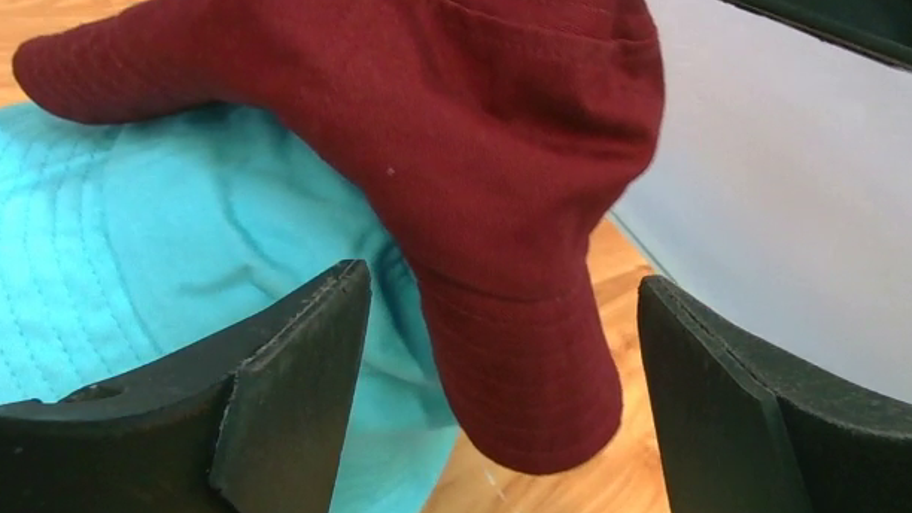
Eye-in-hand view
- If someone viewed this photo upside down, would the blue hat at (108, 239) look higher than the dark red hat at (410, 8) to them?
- Yes.
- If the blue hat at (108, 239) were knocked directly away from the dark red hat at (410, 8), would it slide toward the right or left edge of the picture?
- Left.
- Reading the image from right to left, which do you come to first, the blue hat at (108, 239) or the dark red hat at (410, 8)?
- The dark red hat.
